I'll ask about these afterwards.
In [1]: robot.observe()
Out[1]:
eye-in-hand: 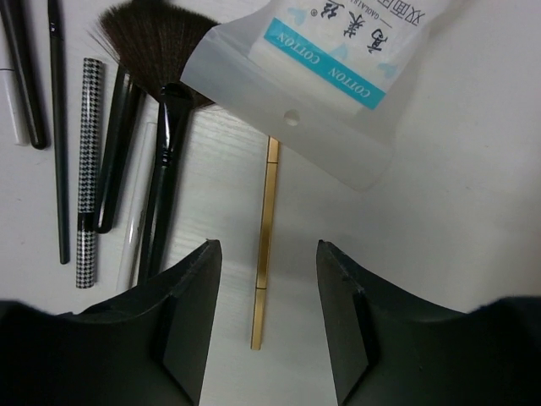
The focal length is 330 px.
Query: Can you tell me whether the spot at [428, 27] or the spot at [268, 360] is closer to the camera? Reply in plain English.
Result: The spot at [428, 27] is in front.
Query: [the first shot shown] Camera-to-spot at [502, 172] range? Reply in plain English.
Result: It's roughly 18.7 centimeters from the lens.
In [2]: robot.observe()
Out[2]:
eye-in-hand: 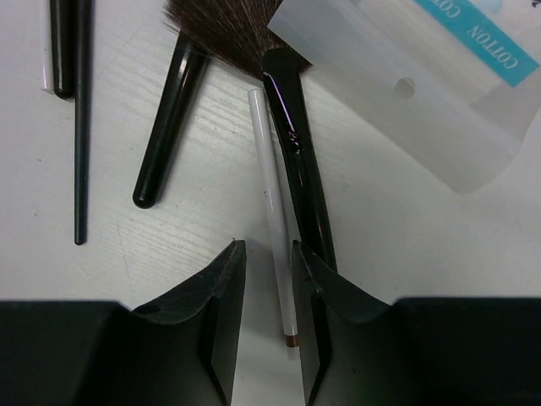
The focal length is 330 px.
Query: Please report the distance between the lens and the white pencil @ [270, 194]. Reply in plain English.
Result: I'd estimate 15.1 centimeters.
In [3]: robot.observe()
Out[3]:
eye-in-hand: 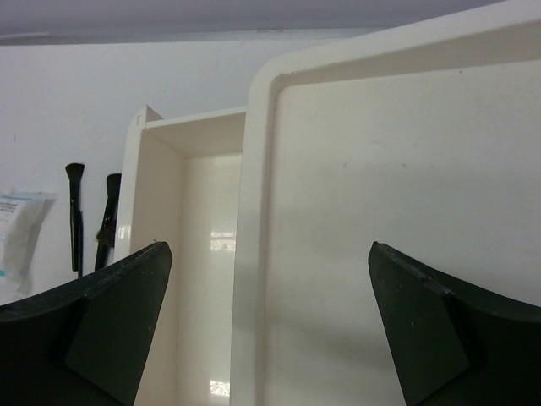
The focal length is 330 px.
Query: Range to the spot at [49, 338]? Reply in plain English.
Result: Approximately 7.0 centimeters.
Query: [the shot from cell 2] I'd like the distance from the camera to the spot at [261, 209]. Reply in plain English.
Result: That's 15.5 centimeters.
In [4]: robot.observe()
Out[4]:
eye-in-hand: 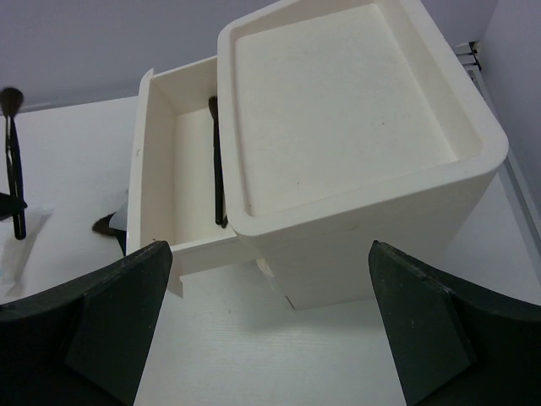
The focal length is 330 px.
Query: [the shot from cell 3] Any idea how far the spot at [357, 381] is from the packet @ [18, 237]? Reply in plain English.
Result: I get 55.6 centimeters.
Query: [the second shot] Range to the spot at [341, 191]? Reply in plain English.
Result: Around 15.3 centimeters.
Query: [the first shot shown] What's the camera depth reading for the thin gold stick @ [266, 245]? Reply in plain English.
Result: It's about 19.4 centimeters away.
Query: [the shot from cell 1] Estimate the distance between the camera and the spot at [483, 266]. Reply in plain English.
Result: The camera is 19.6 centimeters from the spot at [483, 266].
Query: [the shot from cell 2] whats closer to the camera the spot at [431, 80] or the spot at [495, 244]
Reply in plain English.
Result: That's the spot at [431, 80].
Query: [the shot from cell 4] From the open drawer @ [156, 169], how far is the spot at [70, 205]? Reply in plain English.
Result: About 37.2 centimeters.
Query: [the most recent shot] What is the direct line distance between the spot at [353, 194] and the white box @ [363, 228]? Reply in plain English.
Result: They're about 3.6 centimeters apart.
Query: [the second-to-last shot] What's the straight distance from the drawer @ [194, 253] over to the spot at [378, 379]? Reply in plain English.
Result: approx 17.6 centimeters
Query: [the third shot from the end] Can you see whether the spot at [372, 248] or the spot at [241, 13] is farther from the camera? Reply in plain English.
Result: The spot at [372, 248], it's more distant.
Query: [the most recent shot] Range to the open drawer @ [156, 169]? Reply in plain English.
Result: Maybe 35.4 centimeters.
